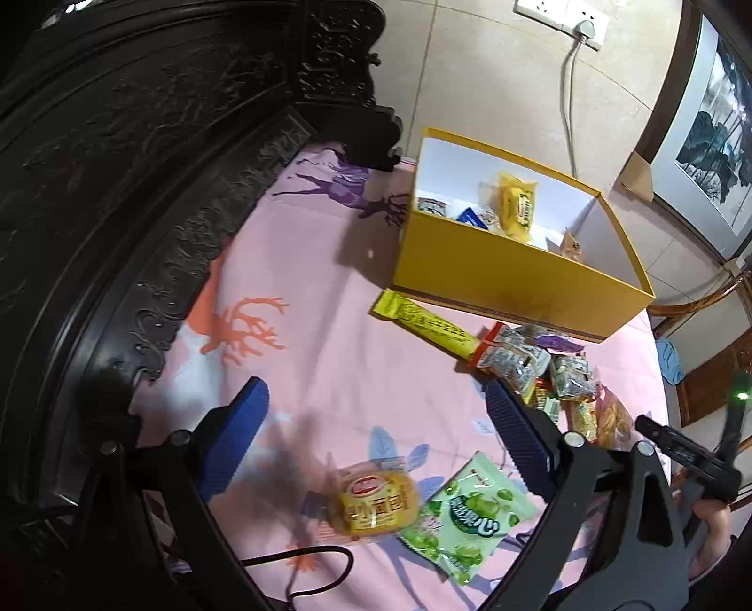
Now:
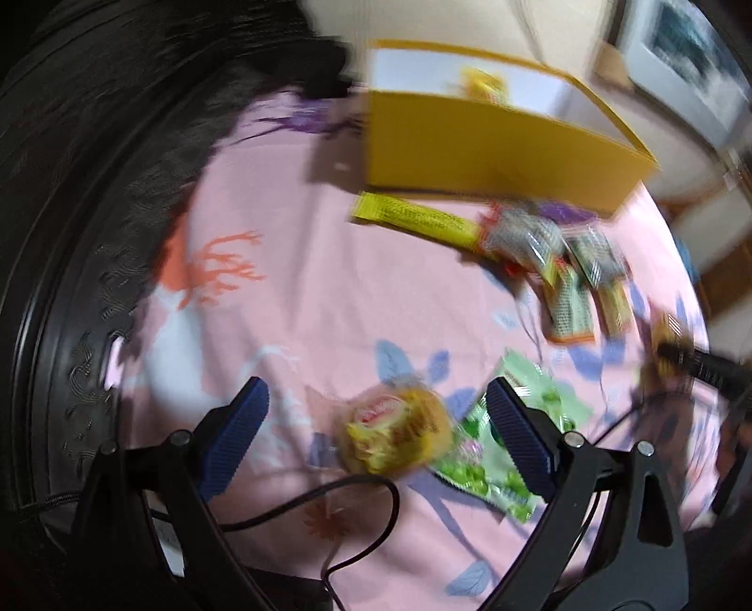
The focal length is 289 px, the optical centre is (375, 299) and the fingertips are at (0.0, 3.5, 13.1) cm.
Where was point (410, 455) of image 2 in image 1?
[383, 523]
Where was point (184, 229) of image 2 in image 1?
[217, 278]
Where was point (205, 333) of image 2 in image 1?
[224, 386]
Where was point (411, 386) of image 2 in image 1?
[393, 469]
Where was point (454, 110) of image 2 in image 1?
[478, 239]
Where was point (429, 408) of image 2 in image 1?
[405, 490]
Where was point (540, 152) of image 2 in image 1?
[548, 285]
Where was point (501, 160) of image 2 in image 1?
[512, 287]
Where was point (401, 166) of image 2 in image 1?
[424, 276]
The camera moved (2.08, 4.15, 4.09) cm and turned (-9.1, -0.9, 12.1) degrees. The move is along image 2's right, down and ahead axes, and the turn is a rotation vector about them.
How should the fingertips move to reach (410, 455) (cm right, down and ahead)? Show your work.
In image 1: (383, 523)
Lens distortion: too large to triangulate
Depth ≈ 14.4 cm
Right of the camera ≈ 1.9 cm
Down from the camera ≈ 8.7 cm
From the fingertips = (right, down, depth) - fingertips = (1.9, 8.7, 14.4) - (0.0, 3.5, 13.1) = (1.9, 5.2, 1.3) cm
Between the fingers? no
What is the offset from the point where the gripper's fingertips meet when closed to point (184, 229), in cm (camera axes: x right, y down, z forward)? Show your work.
In image 1: (217, 278)
Lens distortion: too large to triangulate
Depth ≈ 25.5 cm
Right of the camera ≈ -20.6 cm
Down from the camera ≈ -7.5 cm
From the fingertips = (right, down, depth) - fingertips = (-20.6, -7.5, 25.5) - (0.0, 3.5, 13.1) = (-20.6, -11.0, 12.4) cm
Between the fingers? no
